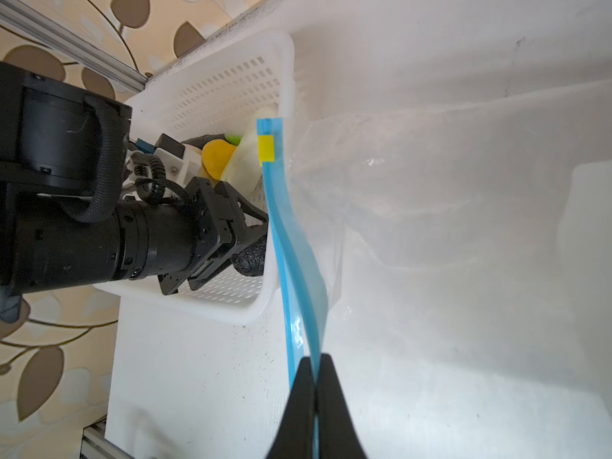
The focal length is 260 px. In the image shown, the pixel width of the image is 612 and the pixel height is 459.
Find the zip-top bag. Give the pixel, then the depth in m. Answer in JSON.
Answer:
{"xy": [415, 179], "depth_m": 0.258}

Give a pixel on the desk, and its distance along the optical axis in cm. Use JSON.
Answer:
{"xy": [197, 378], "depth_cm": 39.4}

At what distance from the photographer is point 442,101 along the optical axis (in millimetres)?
253

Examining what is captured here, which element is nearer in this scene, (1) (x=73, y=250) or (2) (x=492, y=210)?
(1) (x=73, y=250)

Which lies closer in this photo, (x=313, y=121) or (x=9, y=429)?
(x=313, y=121)

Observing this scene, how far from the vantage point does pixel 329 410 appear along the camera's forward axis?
0.068m

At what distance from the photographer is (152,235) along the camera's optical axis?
0.196 m

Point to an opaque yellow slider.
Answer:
(266,149)

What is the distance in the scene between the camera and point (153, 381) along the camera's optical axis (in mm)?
452

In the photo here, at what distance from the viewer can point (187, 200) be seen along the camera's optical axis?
0.763 feet

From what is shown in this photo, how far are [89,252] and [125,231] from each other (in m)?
0.023

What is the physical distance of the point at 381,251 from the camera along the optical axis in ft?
0.878

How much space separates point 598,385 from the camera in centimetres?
17.4

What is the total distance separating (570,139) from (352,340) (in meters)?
0.254

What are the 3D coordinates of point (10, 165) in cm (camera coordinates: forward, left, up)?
(13.6, 14.9, 3.1)

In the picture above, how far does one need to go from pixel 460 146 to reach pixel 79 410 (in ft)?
2.578

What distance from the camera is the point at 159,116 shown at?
0.406m

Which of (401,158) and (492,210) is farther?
(401,158)

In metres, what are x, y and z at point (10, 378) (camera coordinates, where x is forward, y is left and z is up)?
(0.470, 0.505, -0.239)

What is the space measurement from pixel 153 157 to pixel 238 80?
141 millimetres
